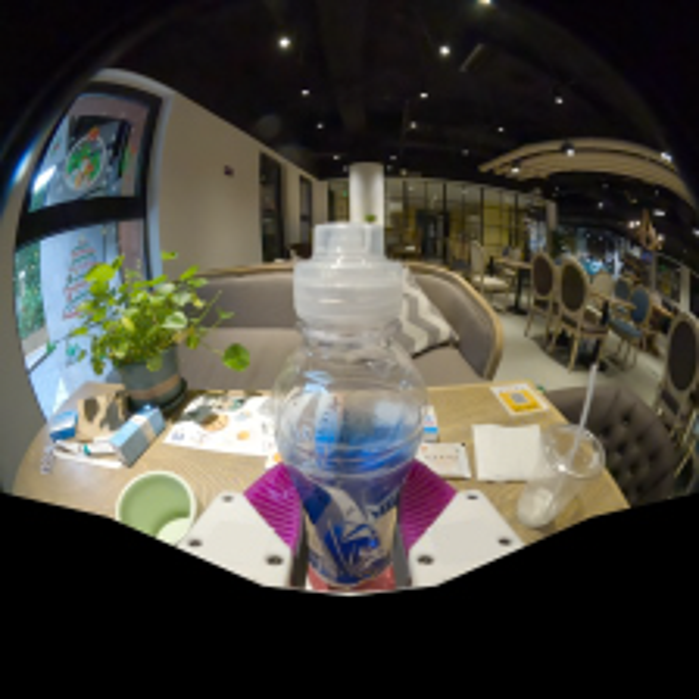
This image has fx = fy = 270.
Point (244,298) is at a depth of 1.359 metres.
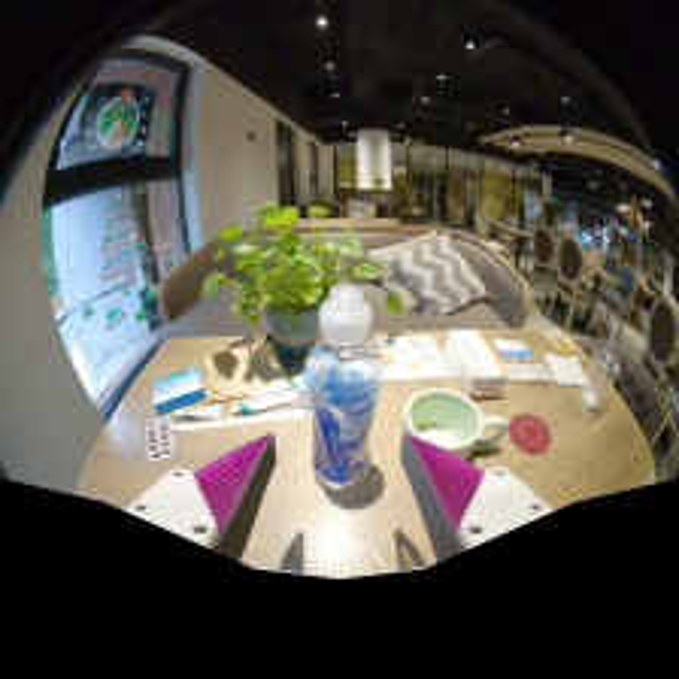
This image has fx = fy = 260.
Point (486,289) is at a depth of 1.256 metres.
